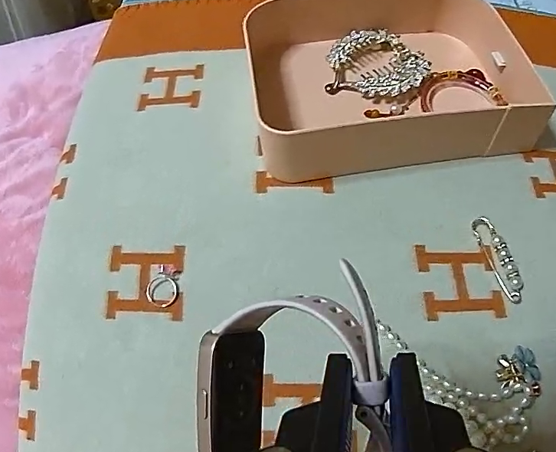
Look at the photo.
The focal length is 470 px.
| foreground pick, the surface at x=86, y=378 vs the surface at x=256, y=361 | the surface at x=256, y=361 |
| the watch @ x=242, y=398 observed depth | 5.2 inches |
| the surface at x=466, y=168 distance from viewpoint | 11.0 inches |
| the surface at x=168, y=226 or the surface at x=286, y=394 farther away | the surface at x=168, y=226 |
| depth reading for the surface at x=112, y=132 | 12.3 inches |
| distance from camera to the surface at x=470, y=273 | 9.6 inches |
